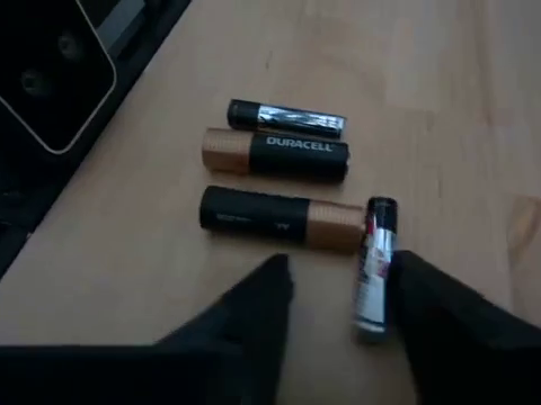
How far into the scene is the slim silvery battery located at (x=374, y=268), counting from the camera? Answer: That's 8.9 cm.
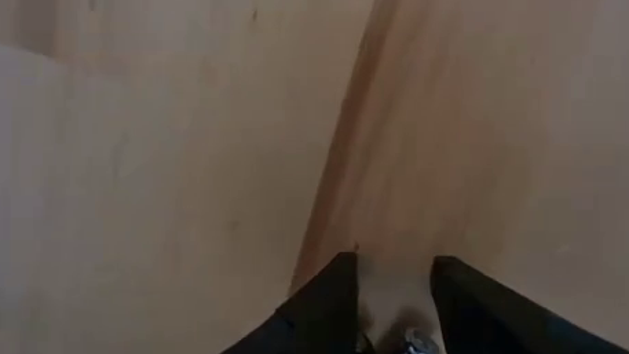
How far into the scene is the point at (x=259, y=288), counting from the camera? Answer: That's 10.8 cm.
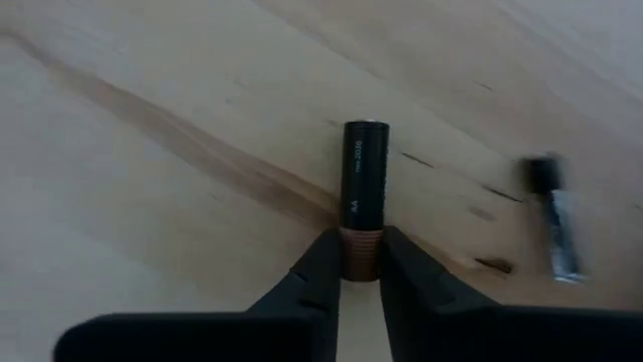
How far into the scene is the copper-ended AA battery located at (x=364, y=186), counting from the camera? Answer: That's 9.6 cm.
